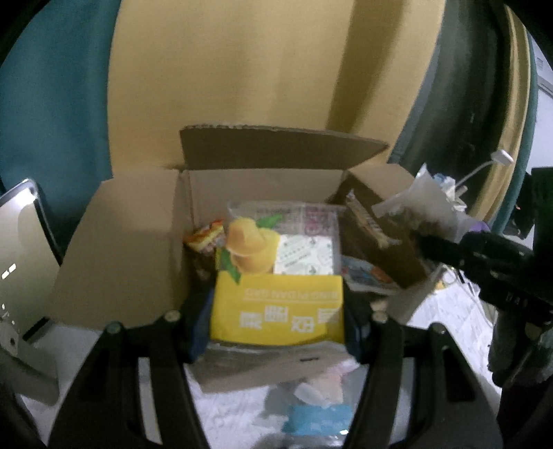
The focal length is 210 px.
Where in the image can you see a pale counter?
(228, 418)

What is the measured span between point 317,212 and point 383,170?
0.939 feet

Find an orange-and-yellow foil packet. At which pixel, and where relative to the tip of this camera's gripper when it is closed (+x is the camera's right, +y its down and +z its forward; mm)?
(204,238), offset (-78, -18, 95)

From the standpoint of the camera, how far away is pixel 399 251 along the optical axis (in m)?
0.237

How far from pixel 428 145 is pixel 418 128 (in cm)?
10.5

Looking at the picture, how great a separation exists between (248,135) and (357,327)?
19.0 cm

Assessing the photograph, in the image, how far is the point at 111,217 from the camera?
16.3 centimetres

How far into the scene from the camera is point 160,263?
0.137 meters

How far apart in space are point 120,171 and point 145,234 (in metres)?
0.135

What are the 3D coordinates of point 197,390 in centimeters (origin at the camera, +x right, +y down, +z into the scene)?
(-8.1, 17.6, 16.0)

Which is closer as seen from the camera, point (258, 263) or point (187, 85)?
point (258, 263)

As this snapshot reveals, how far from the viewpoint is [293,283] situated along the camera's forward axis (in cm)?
9.7

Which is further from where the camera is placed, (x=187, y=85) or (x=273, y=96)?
(x=273, y=96)

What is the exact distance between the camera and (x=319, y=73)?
0.859 feet

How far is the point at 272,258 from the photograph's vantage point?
0.344 ft

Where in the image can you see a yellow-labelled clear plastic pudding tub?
(276,276)

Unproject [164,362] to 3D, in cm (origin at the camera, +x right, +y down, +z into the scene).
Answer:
(-3.6, 4.5, 5.1)

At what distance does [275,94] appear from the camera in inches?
9.94

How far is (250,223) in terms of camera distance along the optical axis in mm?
116

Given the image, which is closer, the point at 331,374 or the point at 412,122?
the point at 331,374

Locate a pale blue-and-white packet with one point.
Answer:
(318,414)
